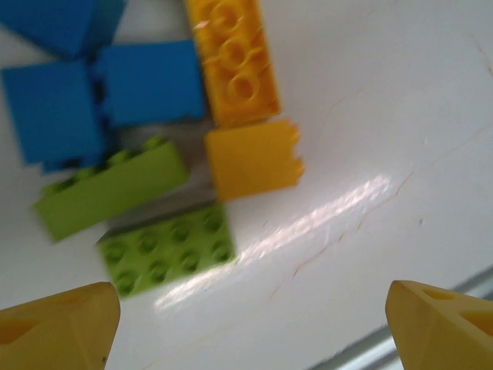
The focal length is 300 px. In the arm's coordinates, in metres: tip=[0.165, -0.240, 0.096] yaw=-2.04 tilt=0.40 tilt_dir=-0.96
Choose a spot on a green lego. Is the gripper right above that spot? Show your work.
Green lego: at (98, 194)
Going straight down, the gripper lands at: (228, 243)
Error right in the picture ≈ -0.057 m
Error up in the picture ≈ 0.027 m
Picture right, in the arm's axes = (cos(yaw), sin(yaw)) = (cos(-2.04), sin(-2.04)) = (-0.452, -0.892)
Picture up, in the arm's axes = (-sin(yaw), cos(yaw)) = (0.892, -0.452)
Move = error right × picture right + error up × picture up = -0.057 × (-0.452, -0.892) + 0.027 × (0.892, -0.452) = (0.050, 0.039) m
Goal = tip + move = (0.165, -0.240) + (0.050, 0.039) = (0.215, -0.201) m
Distance to move = √(0.050² + 0.039²) = 0.063 m
Lined up (within 0.02 m)? 0.063 ≥ 0.02, so no
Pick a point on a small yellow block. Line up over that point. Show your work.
Small yellow block: at (252, 159)
Going straight down, the gripper lands at: (228, 243)
Error right in the picture ≈ 0.011 m
Error up in the picture ≈ 0.041 m
Picture right, in the arm's axes = (cos(yaw), sin(yaw)) = (cos(-2.04), sin(-2.04)) = (-0.452, -0.892)
Picture up, in the arm's axes = (-sin(yaw), cos(yaw)) = (0.892, -0.452)
Move = error right × picture right + error up × picture up = 0.011 × (-0.452, -0.892) + 0.041 × (0.892, -0.452) = (0.032, -0.028) m
Goal = tip + move = (0.165, -0.240) + (0.032, -0.028) = (0.197, -0.268) m
Distance to move = √(0.032² + (-0.028)²) = 0.043 m
Lined up already (within 0.02 m)? 0.043 ≥ 0.02, so no
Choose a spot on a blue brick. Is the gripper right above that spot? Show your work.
Blue brick: at (152, 80)
Going straight down, the gripper lands at: (228, 243)
Error right in the picture ≈ -0.031 m
Error up in the picture ≈ 0.075 m
Picture right, in the arm's axes = (cos(yaw), sin(yaw)) = (cos(-2.04), sin(-2.04)) = (-0.452, -0.892)
Picture up, in the arm's axes = (-sin(yaw), cos(yaw)) = (0.892, -0.452)
Move = error right × picture right + error up × picture up = -0.031 × (-0.452, -0.892) + 0.075 × (0.892, -0.452) = (0.081, -0.006) m
Goal = tip + move = (0.165, -0.240) + (0.081, -0.006) = (0.246, -0.246) m
Distance to move = √(0.081² + (-0.006)²) = 0.081 m
Lined up (within 0.02 m)? 0.081 ≥ 0.02, so no
